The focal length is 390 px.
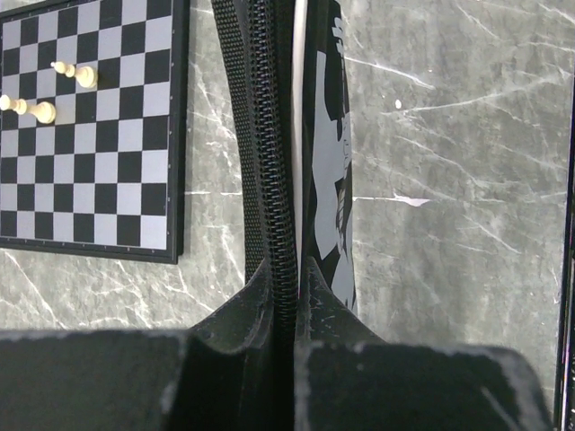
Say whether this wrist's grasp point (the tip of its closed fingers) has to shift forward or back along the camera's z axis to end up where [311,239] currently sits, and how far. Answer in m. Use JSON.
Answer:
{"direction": "back", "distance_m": 0.019}

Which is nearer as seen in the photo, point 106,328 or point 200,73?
point 200,73

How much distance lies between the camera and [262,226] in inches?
3.87

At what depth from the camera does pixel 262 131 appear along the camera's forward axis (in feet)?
0.310

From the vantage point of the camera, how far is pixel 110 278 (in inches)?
19.09

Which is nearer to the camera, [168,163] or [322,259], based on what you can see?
[322,259]

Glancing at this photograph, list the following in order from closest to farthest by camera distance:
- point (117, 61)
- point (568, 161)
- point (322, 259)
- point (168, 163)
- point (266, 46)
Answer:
point (266, 46)
point (322, 259)
point (568, 161)
point (168, 163)
point (117, 61)

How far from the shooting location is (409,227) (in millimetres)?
335

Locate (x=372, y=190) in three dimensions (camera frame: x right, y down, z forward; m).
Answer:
(0.077, -0.022, 0.349)

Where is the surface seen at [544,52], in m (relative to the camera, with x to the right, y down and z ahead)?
(0.203, -0.128, 0.291)

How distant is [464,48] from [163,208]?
33.0 cm

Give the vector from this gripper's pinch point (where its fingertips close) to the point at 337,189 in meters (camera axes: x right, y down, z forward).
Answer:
(0.018, -0.029, 0.012)

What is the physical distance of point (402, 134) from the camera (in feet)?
1.107

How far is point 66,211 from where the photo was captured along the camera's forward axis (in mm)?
487

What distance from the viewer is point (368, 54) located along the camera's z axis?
350 mm

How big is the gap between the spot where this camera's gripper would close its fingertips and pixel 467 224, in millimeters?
222

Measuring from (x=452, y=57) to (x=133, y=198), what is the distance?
0.353 metres

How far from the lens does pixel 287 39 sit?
0.100 meters

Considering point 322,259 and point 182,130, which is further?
point 182,130

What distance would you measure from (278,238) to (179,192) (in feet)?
1.139

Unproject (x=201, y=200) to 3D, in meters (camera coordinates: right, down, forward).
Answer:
(-0.092, -0.016, 0.428)

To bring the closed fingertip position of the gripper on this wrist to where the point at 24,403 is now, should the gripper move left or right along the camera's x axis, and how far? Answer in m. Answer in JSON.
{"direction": "left", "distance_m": 0.024}

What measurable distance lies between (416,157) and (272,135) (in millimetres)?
267

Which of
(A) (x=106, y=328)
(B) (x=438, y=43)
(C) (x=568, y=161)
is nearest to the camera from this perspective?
(C) (x=568, y=161)

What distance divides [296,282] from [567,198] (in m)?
0.284

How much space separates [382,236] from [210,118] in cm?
22.2

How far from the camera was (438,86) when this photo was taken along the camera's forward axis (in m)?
0.325
